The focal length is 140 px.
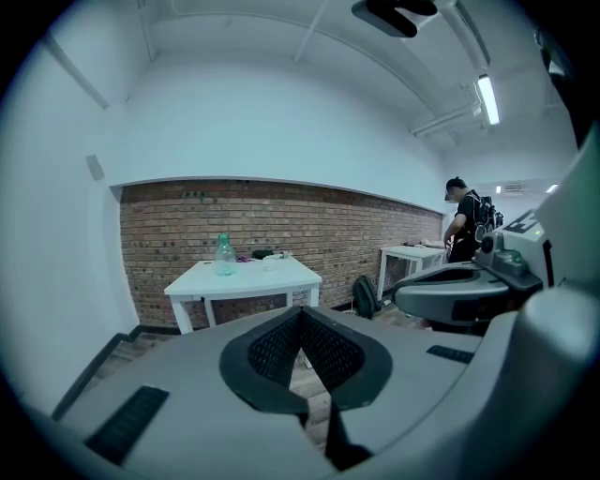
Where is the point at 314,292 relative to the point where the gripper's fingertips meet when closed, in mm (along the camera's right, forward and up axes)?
(71, 664, -246)

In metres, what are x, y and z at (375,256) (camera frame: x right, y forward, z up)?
(1.008, 1.780, -0.232)

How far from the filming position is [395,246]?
1934 mm

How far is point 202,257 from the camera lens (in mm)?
1059

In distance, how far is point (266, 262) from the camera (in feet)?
2.759

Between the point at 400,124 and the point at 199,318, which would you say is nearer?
the point at 199,318

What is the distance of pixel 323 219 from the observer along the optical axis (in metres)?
1.439

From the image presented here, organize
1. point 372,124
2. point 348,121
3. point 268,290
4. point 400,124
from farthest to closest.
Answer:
point 400,124
point 372,124
point 348,121
point 268,290

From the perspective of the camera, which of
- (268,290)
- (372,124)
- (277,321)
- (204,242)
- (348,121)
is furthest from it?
(372,124)

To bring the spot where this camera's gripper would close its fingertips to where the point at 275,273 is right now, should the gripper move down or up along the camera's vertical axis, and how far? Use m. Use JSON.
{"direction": "down", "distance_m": 0.155}

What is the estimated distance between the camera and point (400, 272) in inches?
81.48

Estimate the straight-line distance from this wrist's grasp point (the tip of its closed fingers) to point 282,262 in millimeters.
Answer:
1008

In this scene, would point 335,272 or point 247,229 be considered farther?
point 335,272

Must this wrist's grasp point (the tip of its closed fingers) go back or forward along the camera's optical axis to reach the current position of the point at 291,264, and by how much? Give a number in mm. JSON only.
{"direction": "forward", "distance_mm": 915}

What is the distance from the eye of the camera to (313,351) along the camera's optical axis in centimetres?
8.3

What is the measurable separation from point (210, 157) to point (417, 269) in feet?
7.424

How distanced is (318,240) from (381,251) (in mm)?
1019

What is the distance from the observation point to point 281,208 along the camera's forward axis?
1.271 m

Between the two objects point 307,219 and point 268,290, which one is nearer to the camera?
point 268,290

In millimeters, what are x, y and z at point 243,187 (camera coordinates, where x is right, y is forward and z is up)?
(-491, 1131, 449)

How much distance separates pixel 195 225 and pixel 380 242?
2.106 metres

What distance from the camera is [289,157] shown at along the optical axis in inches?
43.61

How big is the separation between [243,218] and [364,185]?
1.287 metres

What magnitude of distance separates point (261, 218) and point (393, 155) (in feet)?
6.413

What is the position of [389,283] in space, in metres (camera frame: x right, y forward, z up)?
(1.388, 1.959, -0.695)

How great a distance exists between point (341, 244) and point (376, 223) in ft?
2.043

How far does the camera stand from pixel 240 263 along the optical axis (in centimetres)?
100.9
